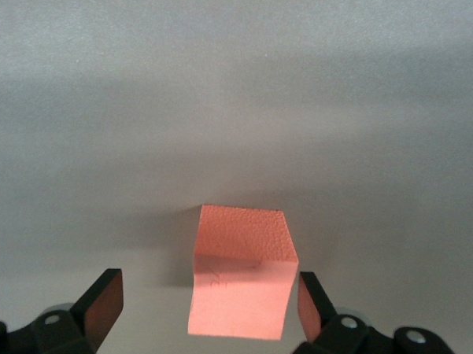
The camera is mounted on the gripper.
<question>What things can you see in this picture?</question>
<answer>A coral-coloured block, two black gripper fingers with reddish pads, and a grey surface.</answer>
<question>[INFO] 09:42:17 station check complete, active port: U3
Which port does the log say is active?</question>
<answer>Port U3</answer>
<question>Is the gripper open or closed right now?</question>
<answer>The gripper is open.</answer>
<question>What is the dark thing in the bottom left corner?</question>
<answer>It is one of the gripper's black fingers, with a reddish pad on it.</answer>
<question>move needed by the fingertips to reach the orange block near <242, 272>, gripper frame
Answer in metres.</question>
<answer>right by 0.017 m / up by 0.008 m / forward by 0.004 m</answer>
